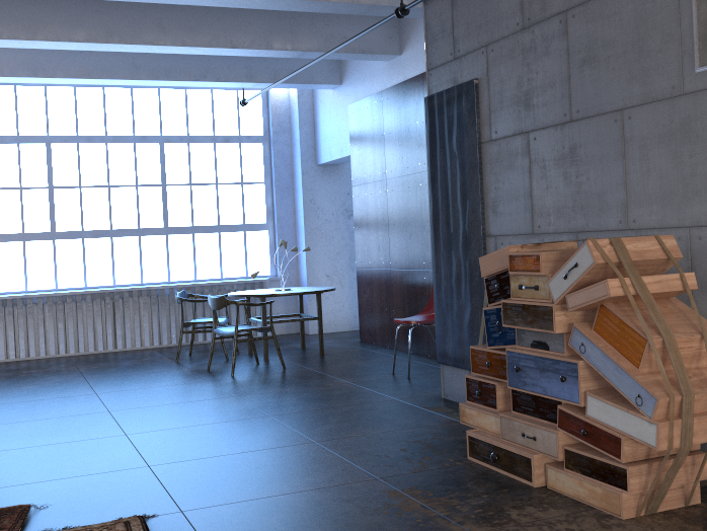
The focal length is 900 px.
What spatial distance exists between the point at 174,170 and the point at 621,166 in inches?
353

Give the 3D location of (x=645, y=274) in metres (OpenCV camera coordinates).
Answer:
(1.46, 0.04, 4.42)

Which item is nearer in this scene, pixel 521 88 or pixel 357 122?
pixel 521 88

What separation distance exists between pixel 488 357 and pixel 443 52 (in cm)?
287

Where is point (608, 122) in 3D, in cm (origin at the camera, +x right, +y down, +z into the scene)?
(151, -85, 523)

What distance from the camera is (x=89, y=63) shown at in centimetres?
1097

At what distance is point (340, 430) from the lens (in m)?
6.45

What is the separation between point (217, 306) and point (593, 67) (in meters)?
5.44

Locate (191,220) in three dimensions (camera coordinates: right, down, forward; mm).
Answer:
(-2344, -657, 13143)

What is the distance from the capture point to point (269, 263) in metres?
13.6

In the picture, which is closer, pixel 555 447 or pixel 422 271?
pixel 555 447

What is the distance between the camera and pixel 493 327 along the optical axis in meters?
5.28

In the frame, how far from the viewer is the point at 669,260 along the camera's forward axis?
14.2 ft

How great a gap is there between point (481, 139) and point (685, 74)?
2168mm

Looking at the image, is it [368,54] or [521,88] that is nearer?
[521,88]

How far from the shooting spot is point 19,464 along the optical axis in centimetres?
597

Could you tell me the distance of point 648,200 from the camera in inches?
195

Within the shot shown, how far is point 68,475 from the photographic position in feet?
18.4

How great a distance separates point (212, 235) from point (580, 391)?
949 centimetres

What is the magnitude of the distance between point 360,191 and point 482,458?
268 inches

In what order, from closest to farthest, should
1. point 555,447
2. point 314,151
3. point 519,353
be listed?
point 555,447
point 519,353
point 314,151

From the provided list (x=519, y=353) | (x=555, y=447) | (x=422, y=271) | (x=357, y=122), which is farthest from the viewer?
(x=357, y=122)

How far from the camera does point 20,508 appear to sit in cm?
480
